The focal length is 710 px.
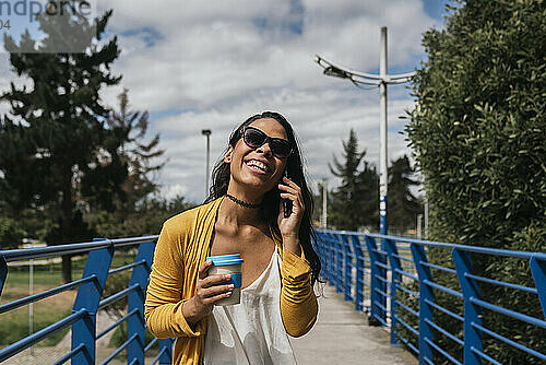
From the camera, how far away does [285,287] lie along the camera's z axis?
2327mm

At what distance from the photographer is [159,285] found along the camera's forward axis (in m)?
2.39

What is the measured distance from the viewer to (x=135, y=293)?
5.21m

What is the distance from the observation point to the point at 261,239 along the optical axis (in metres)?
2.51

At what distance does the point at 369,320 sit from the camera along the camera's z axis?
949 cm

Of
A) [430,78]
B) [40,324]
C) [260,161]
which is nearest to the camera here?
[260,161]

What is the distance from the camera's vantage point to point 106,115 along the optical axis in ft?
128

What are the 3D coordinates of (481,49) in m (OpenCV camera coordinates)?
(2.16, -1.38, 7.39)

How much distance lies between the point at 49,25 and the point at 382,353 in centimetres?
3822

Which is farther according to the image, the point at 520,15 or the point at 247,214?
the point at 520,15

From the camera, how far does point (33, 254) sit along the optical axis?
2821 millimetres

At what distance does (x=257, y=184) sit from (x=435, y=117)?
549 cm

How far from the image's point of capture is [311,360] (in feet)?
23.8

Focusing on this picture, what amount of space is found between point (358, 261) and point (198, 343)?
28.0 ft

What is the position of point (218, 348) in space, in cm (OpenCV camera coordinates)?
(-18, 56, 237)

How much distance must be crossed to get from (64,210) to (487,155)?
34189 mm

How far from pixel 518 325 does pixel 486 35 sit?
9.64ft

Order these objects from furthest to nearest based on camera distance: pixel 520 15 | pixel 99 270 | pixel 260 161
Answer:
pixel 520 15 → pixel 99 270 → pixel 260 161

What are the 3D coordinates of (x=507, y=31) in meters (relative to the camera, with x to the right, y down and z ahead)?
(2.38, -1.53, 7.23)

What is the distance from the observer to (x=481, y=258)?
7.85m

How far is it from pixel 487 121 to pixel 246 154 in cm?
504

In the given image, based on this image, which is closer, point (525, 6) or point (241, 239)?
point (241, 239)

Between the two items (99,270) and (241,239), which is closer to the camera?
(241,239)
